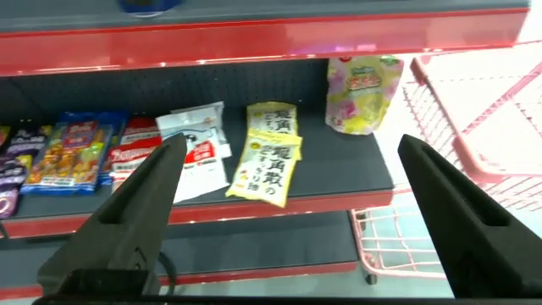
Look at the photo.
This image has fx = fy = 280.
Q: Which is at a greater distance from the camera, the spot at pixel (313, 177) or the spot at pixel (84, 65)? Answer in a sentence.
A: That would be the spot at pixel (313, 177).
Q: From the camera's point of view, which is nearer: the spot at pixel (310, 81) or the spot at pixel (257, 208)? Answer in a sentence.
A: The spot at pixel (257, 208) is nearer.
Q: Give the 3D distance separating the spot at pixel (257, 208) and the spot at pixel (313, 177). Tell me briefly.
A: Best guess: 152 millimeters.
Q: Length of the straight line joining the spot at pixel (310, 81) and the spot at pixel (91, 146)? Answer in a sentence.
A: They're about 571 millimeters apart.
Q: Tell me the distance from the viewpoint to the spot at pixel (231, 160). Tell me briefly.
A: Approximately 674 millimeters.
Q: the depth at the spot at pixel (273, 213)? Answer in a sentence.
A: It's about 633 millimeters away.
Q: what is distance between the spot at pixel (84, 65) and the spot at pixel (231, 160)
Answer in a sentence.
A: That's roughly 416 millimeters.
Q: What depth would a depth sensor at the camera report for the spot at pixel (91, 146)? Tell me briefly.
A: Approximately 671 millimeters.
